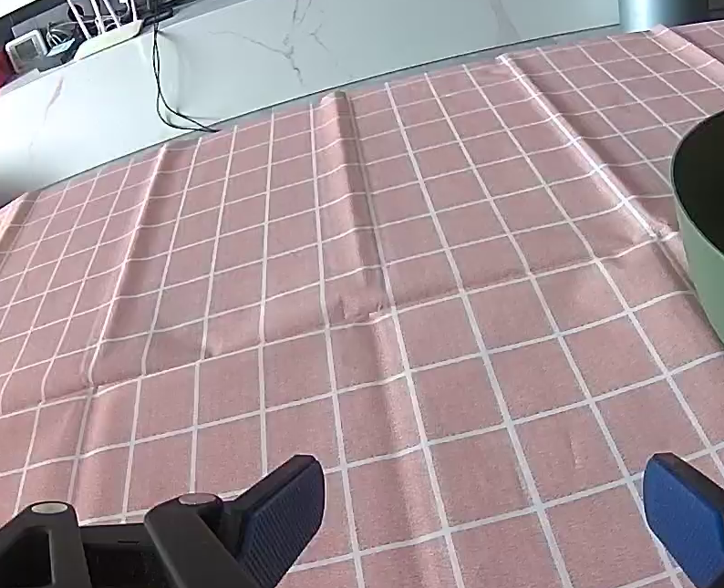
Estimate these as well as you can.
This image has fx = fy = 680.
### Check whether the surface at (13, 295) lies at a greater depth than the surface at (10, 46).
nope

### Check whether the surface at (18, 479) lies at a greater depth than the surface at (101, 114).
nope

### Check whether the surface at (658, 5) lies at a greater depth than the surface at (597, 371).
yep

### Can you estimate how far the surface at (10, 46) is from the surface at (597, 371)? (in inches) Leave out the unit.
81.1

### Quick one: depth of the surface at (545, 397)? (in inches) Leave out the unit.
12.0

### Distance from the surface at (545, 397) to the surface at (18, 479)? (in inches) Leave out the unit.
11.7

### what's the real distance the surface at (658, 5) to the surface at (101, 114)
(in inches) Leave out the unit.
58.6

